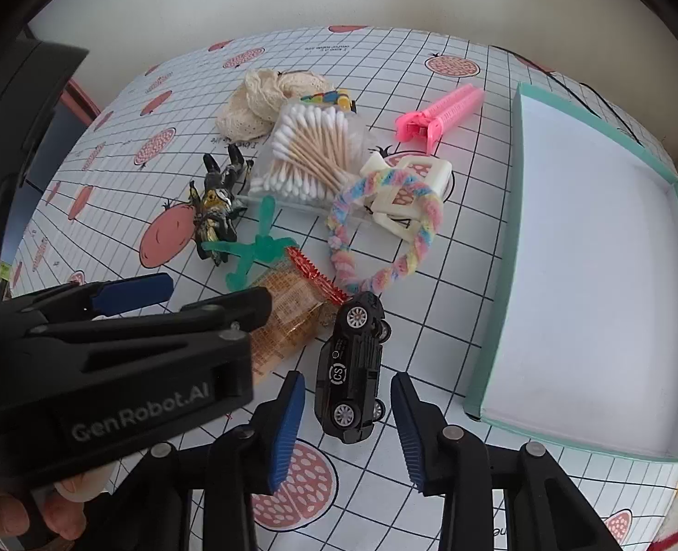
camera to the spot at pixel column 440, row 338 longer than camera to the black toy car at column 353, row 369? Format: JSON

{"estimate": true}

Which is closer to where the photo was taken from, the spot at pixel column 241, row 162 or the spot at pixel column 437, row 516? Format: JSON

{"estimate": "spot at pixel column 437, row 516"}

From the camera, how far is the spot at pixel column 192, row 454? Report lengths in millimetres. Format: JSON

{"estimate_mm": 65}

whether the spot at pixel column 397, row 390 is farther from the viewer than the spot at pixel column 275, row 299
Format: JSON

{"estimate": false}

